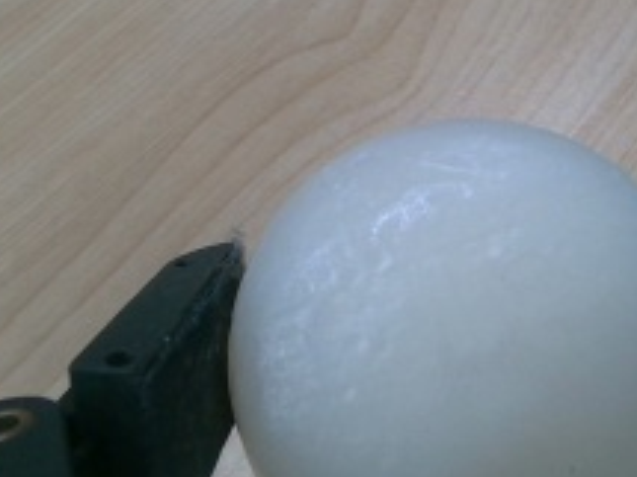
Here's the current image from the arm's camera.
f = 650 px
Report the depth value at point (484, 176).
77 millimetres.
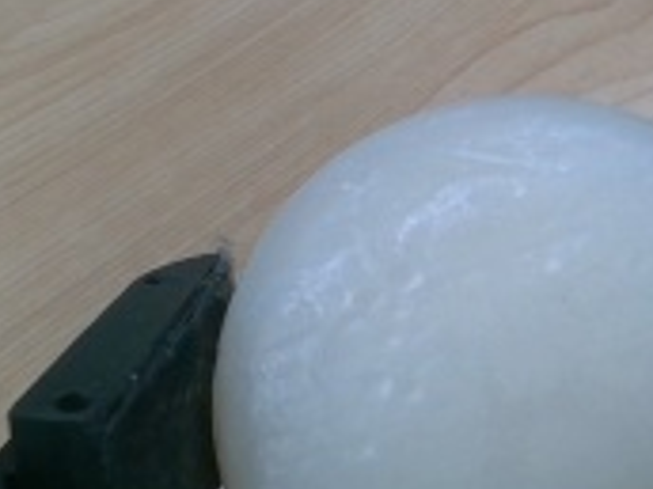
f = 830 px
Report the depth value at point (260, 312).
82 millimetres.
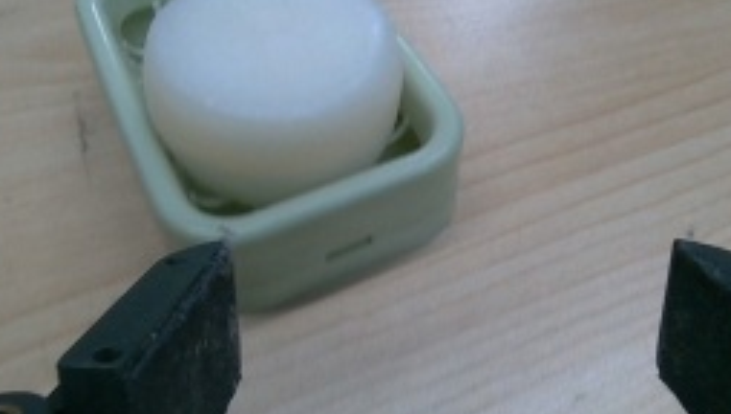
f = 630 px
Report the depth value at point (197, 254).
95 millimetres.
